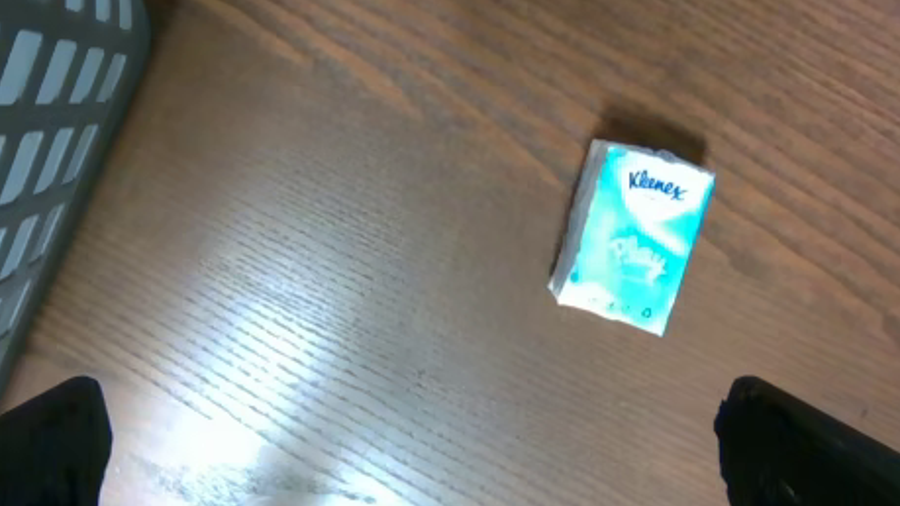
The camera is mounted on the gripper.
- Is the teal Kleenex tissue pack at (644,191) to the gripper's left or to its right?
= right
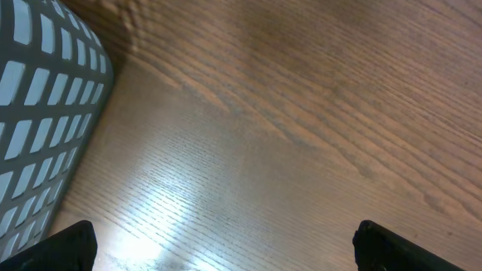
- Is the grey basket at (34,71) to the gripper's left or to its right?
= left
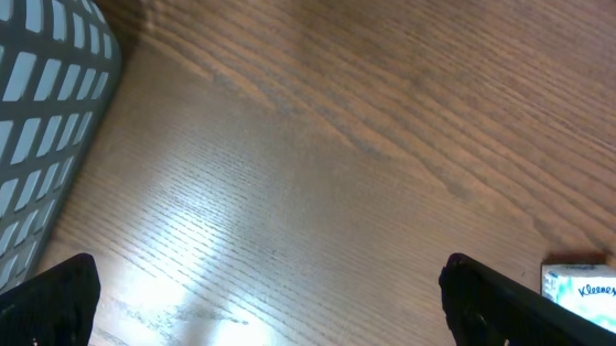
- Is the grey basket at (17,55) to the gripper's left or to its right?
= left
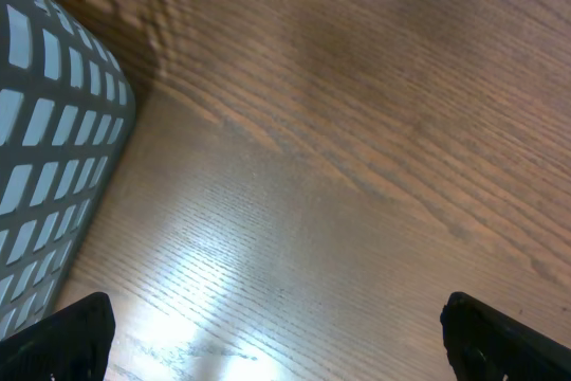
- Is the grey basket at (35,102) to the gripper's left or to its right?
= left
